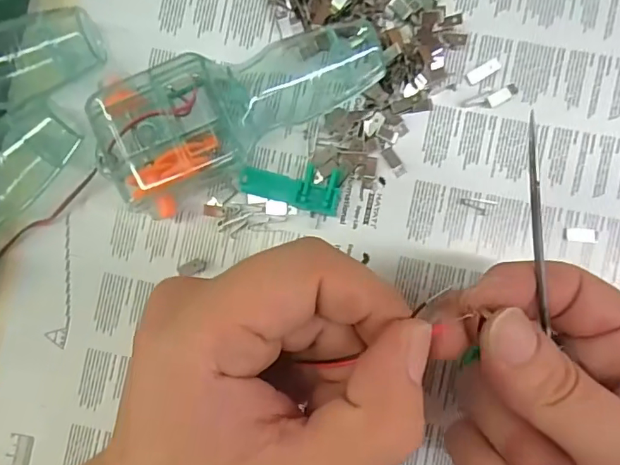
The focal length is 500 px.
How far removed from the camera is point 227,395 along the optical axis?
131 millimetres

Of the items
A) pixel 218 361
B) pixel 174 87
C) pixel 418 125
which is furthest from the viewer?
pixel 418 125

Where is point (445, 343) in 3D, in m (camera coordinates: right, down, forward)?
(0.041, 0.034, 0.152)

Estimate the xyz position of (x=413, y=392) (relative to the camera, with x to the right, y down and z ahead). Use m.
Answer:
(0.028, 0.043, 0.134)

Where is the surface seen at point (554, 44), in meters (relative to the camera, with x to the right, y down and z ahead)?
(0.109, -0.084, 0.223)

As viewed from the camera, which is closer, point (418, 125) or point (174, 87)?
point (174, 87)

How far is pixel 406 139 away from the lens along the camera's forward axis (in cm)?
22.5

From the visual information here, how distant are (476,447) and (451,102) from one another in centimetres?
14.3

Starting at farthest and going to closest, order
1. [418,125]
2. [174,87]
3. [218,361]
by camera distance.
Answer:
1. [418,125]
2. [174,87]
3. [218,361]

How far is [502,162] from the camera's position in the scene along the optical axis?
0.224 meters

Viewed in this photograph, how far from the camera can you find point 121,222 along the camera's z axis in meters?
0.228

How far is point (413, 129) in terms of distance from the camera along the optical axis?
22.5 cm

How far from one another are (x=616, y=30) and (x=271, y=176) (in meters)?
0.166

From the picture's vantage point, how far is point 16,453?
227 millimetres

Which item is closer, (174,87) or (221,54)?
(174,87)

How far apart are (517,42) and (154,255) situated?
0.190 m

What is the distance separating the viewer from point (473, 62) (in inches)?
8.86

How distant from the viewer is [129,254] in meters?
0.227

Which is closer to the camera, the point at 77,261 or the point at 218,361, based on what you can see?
the point at 218,361

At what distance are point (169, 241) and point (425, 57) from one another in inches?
5.53

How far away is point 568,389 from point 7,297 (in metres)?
0.228

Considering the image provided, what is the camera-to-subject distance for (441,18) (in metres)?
0.221

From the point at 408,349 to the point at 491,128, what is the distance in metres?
0.131
